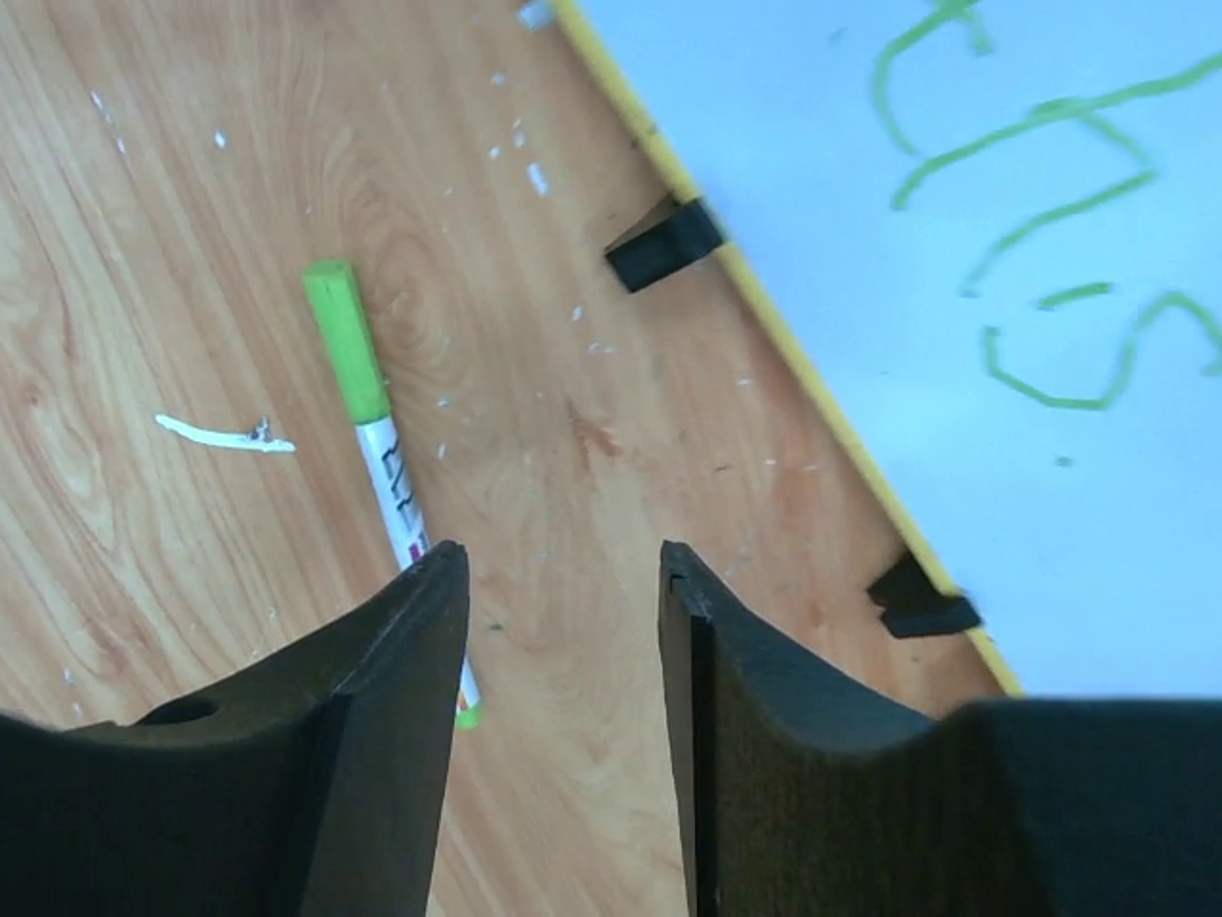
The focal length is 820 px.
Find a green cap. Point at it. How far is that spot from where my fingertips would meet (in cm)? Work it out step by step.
Where the fingertips would meet: at (563, 560), depth ≈ 14.9 cm
Green cap: at (331, 277), depth ≈ 20.0 cm
Forward = object depth − fingertip depth = 20.0 − 14.9 = 5.1 cm
Right of the fingertips ≈ -5.9 cm
Down from the fingertips ≈ -6.2 cm
Distance = √(forward² + right² + down²) = √(5.1² + (-5.9)² + (-6.2)²) = 10.0 cm
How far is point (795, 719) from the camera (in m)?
0.072
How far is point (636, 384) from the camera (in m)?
0.245
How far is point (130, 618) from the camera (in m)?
0.217
